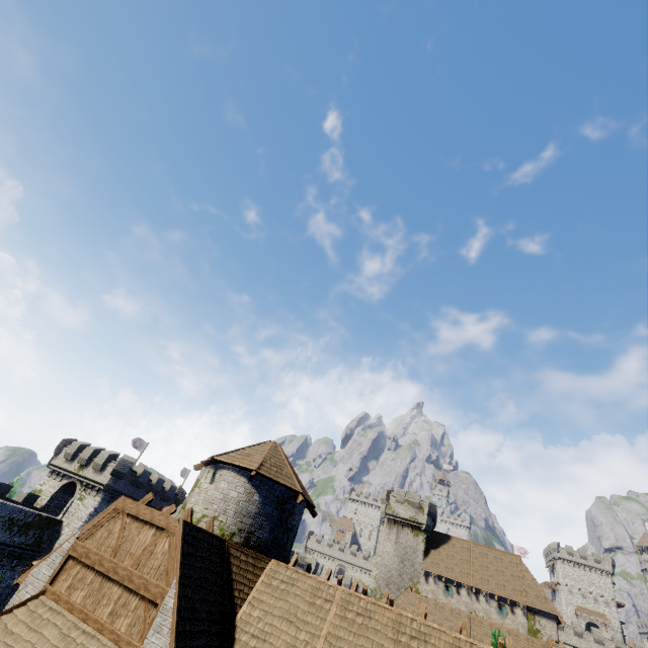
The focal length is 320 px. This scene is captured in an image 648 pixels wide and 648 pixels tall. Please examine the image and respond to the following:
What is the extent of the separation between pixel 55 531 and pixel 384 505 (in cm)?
4016

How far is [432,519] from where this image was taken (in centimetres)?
4991

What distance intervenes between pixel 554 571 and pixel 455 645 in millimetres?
96685

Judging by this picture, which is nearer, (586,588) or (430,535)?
(430,535)

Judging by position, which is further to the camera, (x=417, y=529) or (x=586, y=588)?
(x=586, y=588)

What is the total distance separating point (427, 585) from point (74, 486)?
44.4 meters

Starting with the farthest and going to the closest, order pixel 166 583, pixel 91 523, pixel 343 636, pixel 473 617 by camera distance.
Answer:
1. pixel 473 617
2. pixel 91 523
3. pixel 343 636
4. pixel 166 583

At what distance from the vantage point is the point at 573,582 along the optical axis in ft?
238

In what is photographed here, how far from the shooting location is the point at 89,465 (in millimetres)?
34969

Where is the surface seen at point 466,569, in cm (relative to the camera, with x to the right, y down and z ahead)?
(1873, 3233, 4266)

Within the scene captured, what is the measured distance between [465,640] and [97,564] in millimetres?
11990

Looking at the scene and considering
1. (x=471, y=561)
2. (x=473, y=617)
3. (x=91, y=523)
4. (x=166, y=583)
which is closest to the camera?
(x=166, y=583)

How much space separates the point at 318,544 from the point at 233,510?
80.3m

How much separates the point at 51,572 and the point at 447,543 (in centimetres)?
5025

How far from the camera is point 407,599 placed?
40188 mm

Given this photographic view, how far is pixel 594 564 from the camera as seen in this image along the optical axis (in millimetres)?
73125

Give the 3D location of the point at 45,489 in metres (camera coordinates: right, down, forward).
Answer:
(-30.08, 17.85, 34.94)

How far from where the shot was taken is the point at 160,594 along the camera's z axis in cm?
938

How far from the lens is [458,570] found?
42.6 meters

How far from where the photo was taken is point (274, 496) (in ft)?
48.1

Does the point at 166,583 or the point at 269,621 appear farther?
the point at 269,621

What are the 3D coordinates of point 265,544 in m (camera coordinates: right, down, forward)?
(-2.47, 9.34, 13.74)

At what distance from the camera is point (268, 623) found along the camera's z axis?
435 inches
